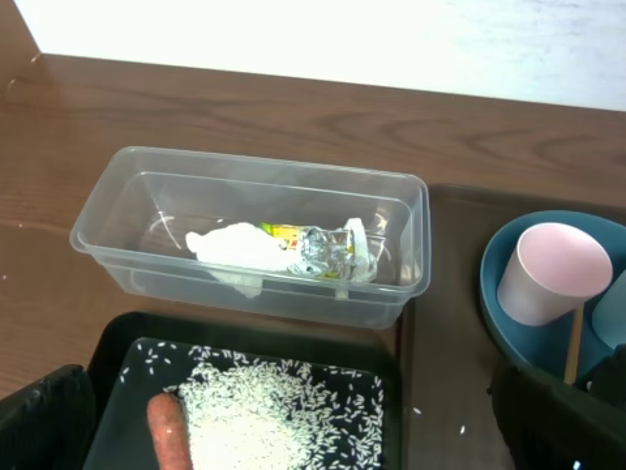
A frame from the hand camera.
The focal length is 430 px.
Laterally, the brown serving tray @ (450, 357) lies away from the gripper tips by 15.3 centimetres right.
Taken left-right from the claw, the pink cup @ (557, 273) is located 23.2 centimetres right.
Along the tool axis, the pink cup @ (557, 273) sits beyond the tool tip by 24.3 centimetres.
